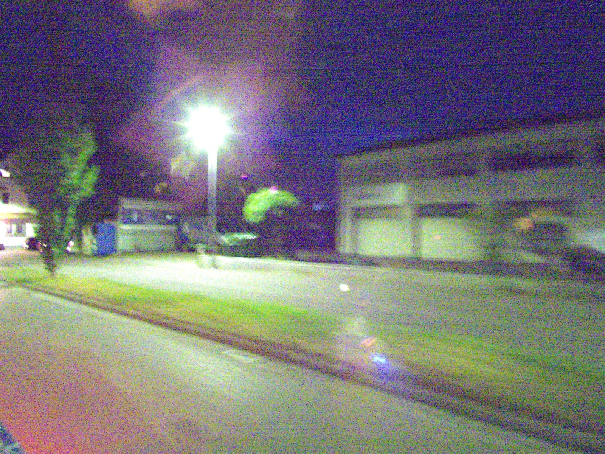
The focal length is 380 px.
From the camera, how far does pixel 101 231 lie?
24.6 metres

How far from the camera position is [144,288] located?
10.00 meters

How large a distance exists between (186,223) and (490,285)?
72.2 ft

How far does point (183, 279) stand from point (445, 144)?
14438 mm

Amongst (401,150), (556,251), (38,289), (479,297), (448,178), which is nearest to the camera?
(479,297)

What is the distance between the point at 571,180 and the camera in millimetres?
16590

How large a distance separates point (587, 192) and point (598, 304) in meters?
10.8

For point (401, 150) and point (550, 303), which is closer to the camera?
point (550, 303)

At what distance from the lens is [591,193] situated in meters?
16.2

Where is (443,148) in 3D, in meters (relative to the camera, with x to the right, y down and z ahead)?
(7.24, -3.96, 19.93)

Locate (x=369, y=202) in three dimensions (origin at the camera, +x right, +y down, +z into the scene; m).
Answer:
(3.93, -1.39, 22.56)

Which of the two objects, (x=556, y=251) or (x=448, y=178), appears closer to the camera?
(x=556, y=251)

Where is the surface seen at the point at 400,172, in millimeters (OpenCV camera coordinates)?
(5460, -2958, 21511)

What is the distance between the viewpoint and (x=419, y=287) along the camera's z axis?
10.00 m

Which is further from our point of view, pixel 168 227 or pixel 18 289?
pixel 168 227

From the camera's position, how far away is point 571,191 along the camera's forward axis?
54.5 ft

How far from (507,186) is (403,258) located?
6.17m

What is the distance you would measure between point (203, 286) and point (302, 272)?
3794 millimetres

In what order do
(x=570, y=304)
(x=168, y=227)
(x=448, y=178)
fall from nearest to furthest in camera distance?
(x=570, y=304) < (x=448, y=178) < (x=168, y=227)

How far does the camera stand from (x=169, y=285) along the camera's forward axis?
36.7 feet

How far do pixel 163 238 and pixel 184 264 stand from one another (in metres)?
10.3

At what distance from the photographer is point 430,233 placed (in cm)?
2059

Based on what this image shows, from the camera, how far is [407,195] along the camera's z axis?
2111cm
